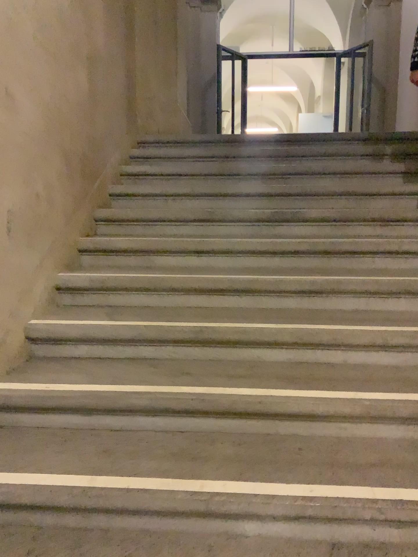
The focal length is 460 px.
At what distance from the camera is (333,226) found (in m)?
2.65

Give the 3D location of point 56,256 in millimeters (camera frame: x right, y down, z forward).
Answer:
(-739, -76, 2254)

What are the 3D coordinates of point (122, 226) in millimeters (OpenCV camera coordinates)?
(-509, -272, 2729)

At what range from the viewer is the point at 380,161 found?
131 inches

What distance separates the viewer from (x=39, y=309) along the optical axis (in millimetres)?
2062

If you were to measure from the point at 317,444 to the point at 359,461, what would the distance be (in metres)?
0.14

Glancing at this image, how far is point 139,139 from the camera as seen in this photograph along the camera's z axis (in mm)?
3777

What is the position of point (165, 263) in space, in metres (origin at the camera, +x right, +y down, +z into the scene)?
(-0.22, -0.05, 2.43)

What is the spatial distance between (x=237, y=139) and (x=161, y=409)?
9.14ft

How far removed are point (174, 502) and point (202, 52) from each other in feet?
15.3

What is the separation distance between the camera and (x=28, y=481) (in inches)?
52.5

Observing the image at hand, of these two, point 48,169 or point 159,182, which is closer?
point 48,169

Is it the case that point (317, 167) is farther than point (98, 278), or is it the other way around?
point (317, 167)

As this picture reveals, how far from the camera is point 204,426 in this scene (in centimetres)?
163

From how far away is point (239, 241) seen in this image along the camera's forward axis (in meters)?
2.58

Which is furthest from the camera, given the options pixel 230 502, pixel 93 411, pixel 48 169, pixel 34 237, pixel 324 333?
pixel 48 169

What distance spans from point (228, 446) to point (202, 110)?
4.15m

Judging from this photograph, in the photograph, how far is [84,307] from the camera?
2164mm

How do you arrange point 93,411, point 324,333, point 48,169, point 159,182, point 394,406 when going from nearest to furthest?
point 394,406 → point 93,411 → point 324,333 → point 48,169 → point 159,182

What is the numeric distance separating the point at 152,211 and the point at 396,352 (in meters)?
1.65

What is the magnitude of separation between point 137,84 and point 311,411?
300 cm

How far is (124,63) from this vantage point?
11.2ft

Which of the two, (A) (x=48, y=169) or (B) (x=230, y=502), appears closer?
(B) (x=230, y=502)
